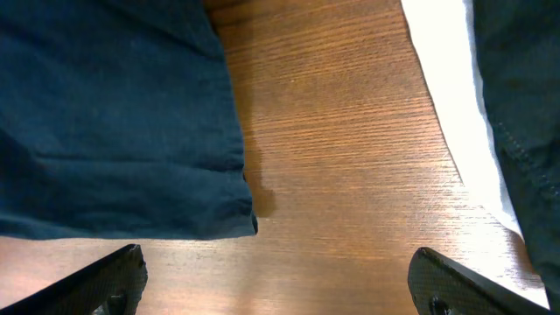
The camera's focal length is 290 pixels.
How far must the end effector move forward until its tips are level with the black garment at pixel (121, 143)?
Approximately 13.5 centimetres.
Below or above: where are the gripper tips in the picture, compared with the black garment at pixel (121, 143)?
In the picture, the gripper tips are below the black garment at pixel (121, 143).
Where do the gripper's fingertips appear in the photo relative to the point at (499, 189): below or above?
In the photo, the gripper's fingertips are below the point at (499, 189).
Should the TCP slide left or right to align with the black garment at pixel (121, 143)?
I'd say left.
